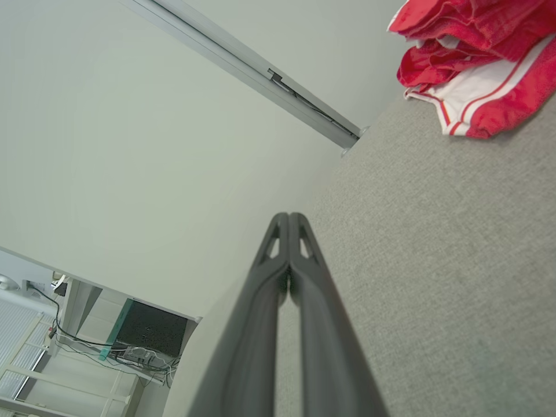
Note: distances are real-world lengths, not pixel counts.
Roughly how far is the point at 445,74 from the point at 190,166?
651 millimetres

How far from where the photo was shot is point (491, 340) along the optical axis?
13.8 centimetres

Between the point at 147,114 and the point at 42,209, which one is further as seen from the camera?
the point at 42,209

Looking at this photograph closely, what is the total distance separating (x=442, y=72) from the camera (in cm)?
24.9

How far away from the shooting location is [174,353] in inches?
83.98

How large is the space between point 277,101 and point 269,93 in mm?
25

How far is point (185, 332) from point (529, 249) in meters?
2.556

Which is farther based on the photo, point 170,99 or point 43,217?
point 43,217

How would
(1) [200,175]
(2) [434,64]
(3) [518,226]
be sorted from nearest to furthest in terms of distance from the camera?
(3) [518,226] → (2) [434,64] → (1) [200,175]

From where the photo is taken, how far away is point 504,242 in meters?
0.153

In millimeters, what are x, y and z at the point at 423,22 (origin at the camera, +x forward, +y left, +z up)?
(210, -114, 145)

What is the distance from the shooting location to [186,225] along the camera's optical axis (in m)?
0.906

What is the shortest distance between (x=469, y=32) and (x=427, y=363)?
8.43 inches

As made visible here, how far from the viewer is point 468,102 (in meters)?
0.197

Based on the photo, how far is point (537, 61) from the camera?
0.574 ft

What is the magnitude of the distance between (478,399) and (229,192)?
740mm

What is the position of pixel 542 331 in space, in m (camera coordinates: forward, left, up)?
(0.121, -0.123, -0.057)

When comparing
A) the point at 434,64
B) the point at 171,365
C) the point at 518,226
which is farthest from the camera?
the point at 171,365

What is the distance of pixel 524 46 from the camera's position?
17.5 centimetres

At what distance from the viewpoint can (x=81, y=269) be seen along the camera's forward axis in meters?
1.086

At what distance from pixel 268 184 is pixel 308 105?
0.788 ft

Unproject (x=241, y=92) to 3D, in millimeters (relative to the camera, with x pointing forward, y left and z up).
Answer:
(641, 81, 262)

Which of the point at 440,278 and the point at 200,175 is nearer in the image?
the point at 440,278
